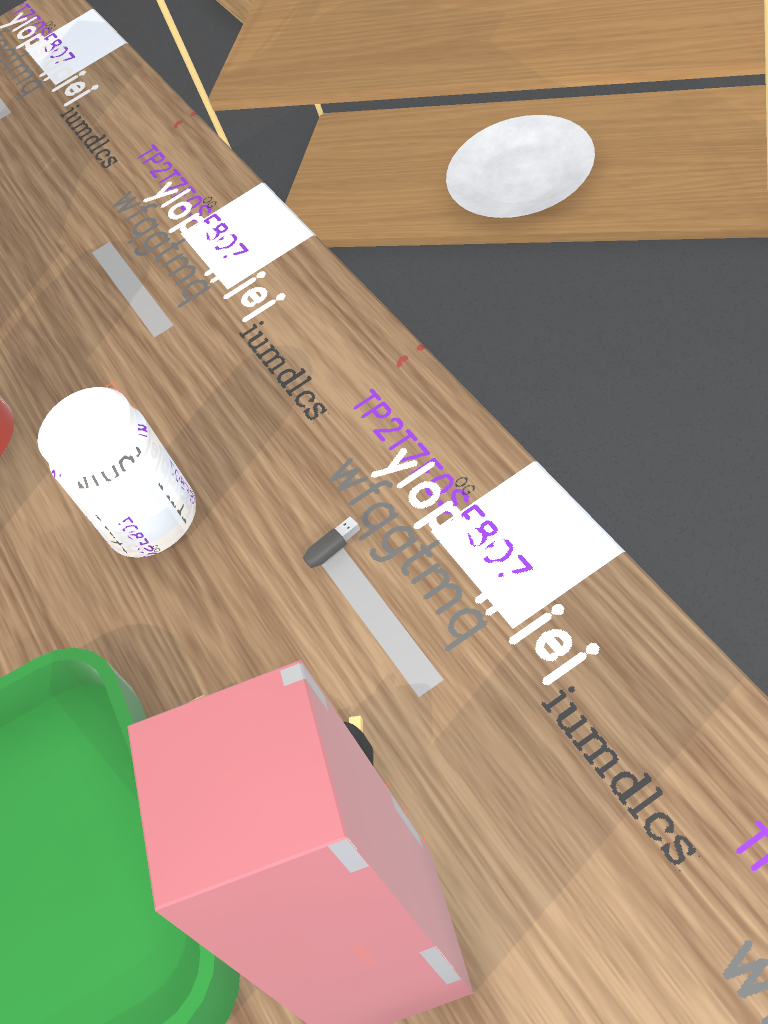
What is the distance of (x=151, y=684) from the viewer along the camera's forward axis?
27.54 inches

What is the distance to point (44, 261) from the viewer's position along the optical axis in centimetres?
95.0

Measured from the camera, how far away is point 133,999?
23.39 inches

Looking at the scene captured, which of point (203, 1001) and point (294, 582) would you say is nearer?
point (203, 1001)

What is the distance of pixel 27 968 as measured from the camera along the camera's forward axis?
61.8cm

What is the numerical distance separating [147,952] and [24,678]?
0.17 m

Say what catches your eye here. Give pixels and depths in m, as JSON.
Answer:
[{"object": "box", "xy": [293, 854], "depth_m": 0.399}]

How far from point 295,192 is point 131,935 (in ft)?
5.10

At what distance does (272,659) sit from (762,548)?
0.89 m

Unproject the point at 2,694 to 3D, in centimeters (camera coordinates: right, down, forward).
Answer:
(-21.4, 10.2, 68.8)

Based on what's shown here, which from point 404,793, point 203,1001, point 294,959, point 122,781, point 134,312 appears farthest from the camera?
point 134,312

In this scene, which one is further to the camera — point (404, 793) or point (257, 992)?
point (404, 793)

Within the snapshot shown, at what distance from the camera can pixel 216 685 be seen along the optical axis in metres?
0.69

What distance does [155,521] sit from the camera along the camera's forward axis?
726mm

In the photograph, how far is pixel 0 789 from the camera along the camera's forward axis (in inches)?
26.87

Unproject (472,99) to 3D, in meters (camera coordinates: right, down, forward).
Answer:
(0.146, -0.682, 2.027)

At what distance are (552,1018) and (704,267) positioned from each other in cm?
132.4

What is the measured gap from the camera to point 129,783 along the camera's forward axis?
2.175 feet
